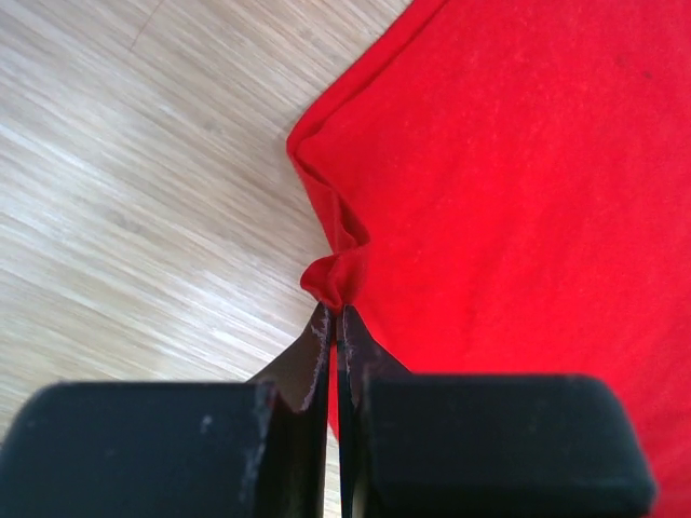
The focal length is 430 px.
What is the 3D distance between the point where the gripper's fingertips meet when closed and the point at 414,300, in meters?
0.139

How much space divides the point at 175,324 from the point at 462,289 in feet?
0.602

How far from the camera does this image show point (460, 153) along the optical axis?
10.17 inches

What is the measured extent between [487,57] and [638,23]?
105 millimetres

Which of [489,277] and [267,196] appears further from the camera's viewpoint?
[489,277]

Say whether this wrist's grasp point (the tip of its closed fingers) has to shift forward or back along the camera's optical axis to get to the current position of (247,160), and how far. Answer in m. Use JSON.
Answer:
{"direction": "forward", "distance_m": 0.084}

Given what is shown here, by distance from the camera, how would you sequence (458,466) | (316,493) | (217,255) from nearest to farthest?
(458,466) < (316,493) < (217,255)

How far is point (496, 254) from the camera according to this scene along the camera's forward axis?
11.16 inches

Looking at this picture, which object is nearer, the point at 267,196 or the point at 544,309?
the point at 267,196

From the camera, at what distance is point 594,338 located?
0.323m

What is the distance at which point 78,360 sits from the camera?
242 millimetres

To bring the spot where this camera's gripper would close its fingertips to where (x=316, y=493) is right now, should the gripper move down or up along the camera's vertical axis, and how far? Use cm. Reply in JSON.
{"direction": "down", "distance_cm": 2.0}

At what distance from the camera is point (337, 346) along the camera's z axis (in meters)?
0.105

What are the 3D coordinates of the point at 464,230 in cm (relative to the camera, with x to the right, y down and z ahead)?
(7.6, -2.0, 27.3)

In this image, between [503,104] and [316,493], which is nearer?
[316,493]

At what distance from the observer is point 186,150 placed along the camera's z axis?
0.225 meters

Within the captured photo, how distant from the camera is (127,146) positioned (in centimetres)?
21.8

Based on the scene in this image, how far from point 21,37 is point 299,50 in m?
0.130

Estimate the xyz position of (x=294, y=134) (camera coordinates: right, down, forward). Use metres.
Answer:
(-0.029, -0.070, 0.232)

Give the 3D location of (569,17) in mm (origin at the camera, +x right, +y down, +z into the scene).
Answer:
(134, -146, 251)

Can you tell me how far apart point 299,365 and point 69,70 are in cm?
20.3

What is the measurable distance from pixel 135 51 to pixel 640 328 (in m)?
0.391

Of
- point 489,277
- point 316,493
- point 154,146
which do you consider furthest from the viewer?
point 489,277

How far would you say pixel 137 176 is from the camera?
0.730 feet

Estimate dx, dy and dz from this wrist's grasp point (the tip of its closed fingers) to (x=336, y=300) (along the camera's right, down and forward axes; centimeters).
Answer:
(0.0, -0.4, 0.2)

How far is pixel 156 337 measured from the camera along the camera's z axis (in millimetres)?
248

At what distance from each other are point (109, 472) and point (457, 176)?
0.256m
